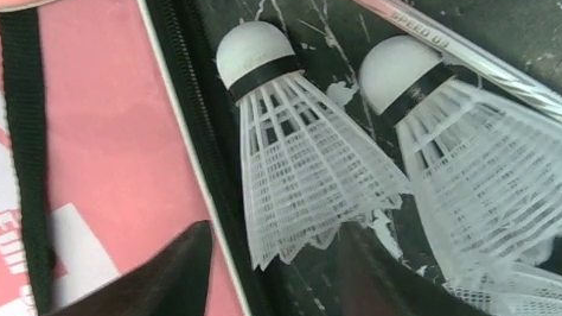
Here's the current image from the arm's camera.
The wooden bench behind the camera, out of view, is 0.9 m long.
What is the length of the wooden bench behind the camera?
0.9 m

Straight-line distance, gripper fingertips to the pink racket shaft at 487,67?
Measured from the fingertips, the pink racket shaft at 487,67 is 8.2 centimetres away.

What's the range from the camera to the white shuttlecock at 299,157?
The camera is separated from the white shuttlecock at 299,157 by 19.8 centimetres.

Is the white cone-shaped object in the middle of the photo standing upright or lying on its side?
It is lying on its side.

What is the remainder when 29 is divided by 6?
The remainder is 5.

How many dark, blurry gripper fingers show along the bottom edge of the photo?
Two

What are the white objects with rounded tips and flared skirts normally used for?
Playing badminton

